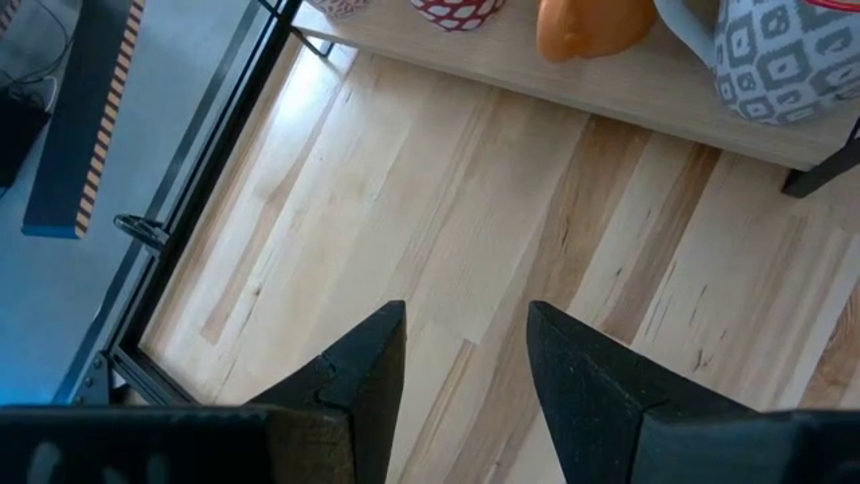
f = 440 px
the white handle lateral offset from jaws (cm; use signs: + is left):
-11
in-hand camera vertical offset from the gripper axis to the glossy orange mug (cm; count up as positive):
+9
sensor-to-wooden board at column 647, row 86 distance (cm):
26
the glossy orange mug depth from viewpoint (cm):
23
TCP to the white handle along tool axis (cm):
13
claw alignment to the wooden board at column 647, row 86 (cm; positive means left and up):
[-12, +6]
